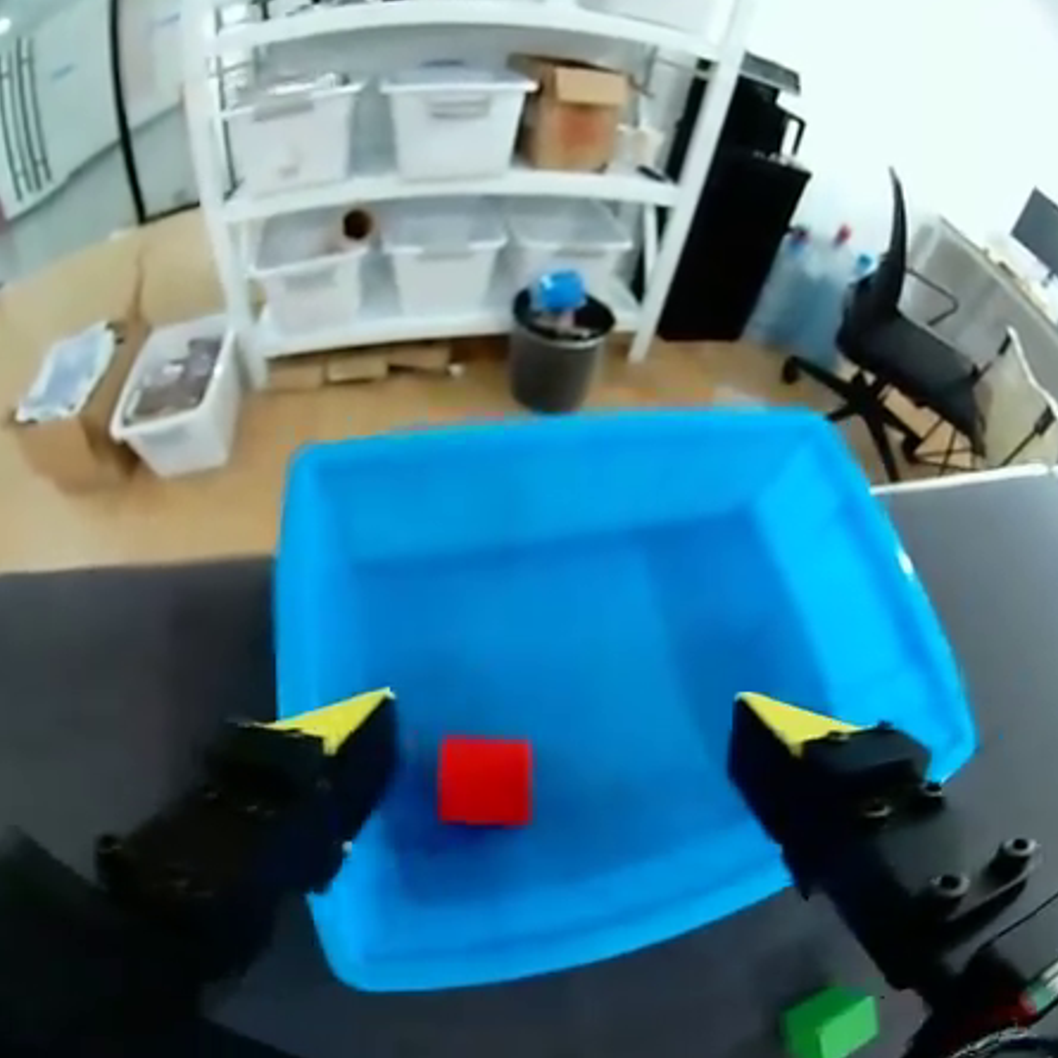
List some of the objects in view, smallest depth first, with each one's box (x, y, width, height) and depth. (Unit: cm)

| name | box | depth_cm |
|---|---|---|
| red cube | [437, 737, 96, 90] | 14.6 |
| blue plastic bin | [273, 411, 702, 580] | 22.3 |
| white plastic storage box | [380, 62, 157, 116] | 73.7 |
| cardboard box | [514, 57, 116, 114] | 81.6 |
| white plastic storage box | [109, 314, 134, 164] | 96.2 |
| white metal shelf | [223, 164, 455, 59] | 98.3 |
| white plastic storage box | [252, 212, 117, 121] | 99.3 |
| black office chair | [782, 171, 200, 309] | 101.9 |
| white plastic storage box | [383, 197, 123, 117] | 106.7 |
| black trash can | [509, 290, 107, 124] | 113.8 |
| white metal shelf | [254, 276, 386, 83] | 117.7 |
| white plastic storage box | [506, 197, 126, 98] | 121.7 |
| water bottle | [742, 226, 69, 121] | 160.7 |

